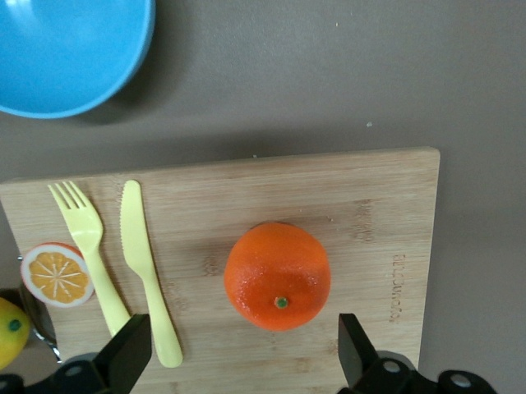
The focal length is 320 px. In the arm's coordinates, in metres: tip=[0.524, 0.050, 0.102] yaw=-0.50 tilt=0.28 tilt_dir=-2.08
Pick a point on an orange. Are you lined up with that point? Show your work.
Orange: pixel (276, 271)
Going straight down, the gripper lands at: (249, 273)
Error right in the image: about 0.017 m
Error up in the image: about 0.002 m
Image right, in the arm's axes = (cos(yaw), sin(yaw)) = (cos(-0.50), sin(-0.50)) = (0.878, -0.479)
Image up, in the arm's axes = (-sin(yaw), cos(yaw)) = (0.479, 0.878)
Move = error right * image right + error up * image up = 0.017 * (0.878, -0.479) + 0.002 * (0.479, 0.878) = (0.016, -0.006) m
Target = tip + move = (0.524, 0.050) + (0.016, -0.006) = (0.540, 0.044) m
Distance to move = sqrt(0.016^2 + (-0.006)^2) = 0.017 m
Lined up (within 0.02 m)? 0.017 < 0.02, so yes
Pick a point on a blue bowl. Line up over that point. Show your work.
Blue bowl: pixel (70, 52)
Going straight down, the gripper lands at: (249, 273)
Error right in the image: about -0.114 m
Error up in the image: about 0.136 m
Image right, in the arm's axes = (cos(yaw), sin(yaw)) = (cos(-0.50), sin(-0.50)) = (0.878, -0.479)
Image up, in the arm's axes = (-sin(yaw), cos(yaw)) = (0.479, 0.878)
Move = error right * image right + error up * image up = -0.114 * (0.878, -0.479) + 0.136 * (0.479, 0.878) = (-0.035, 0.174) m
Target = tip + move = (0.524, 0.050) + (-0.035, 0.174) = (0.489, 0.224) m
Distance to move = sqrt((-0.035)^2 + 0.174^2) = 0.177 m
Lined up to begin with (within 0.02 m)? 0.177 >= 0.02, so no
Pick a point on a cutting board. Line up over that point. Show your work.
Cutting board: pixel (366, 203)
Going straight down, the gripper lands at: (249, 273)
Error right in the image: about 0.087 m
Error up in the image: about 0.026 m
Image right, in the arm's axes = (cos(yaw), sin(yaw)) = (cos(-0.50), sin(-0.50)) = (0.878, -0.479)
Image up, in the arm's axes = (-sin(yaw), cos(yaw)) = (0.479, 0.878)
Move = error right * image right + error up * image up = 0.087 * (0.878, -0.479) + 0.026 * (0.479, 0.878) = (0.089, -0.019) m
Target = tip + move = (0.524, 0.050) + (0.089, -0.019) = (0.613, 0.031) m
Distance to move = sqrt(0.089^2 + (-0.019)^2) = 0.091 m
Lined up to begin with (within 0.02 m)? 0.091 >= 0.02, so no
